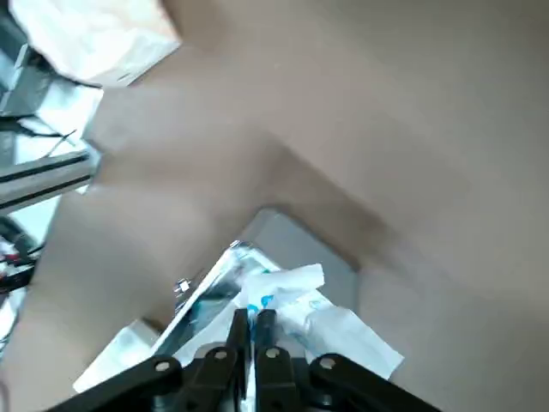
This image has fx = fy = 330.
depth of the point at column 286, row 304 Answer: around 15.0 centimetres
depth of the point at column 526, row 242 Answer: around 37.9 centimetres
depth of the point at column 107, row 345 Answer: around 63.3 centimetres
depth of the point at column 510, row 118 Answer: around 34.1 centimetres
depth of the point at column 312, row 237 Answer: around 43.5 centimetres
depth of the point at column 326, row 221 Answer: around 43.3 centimetres
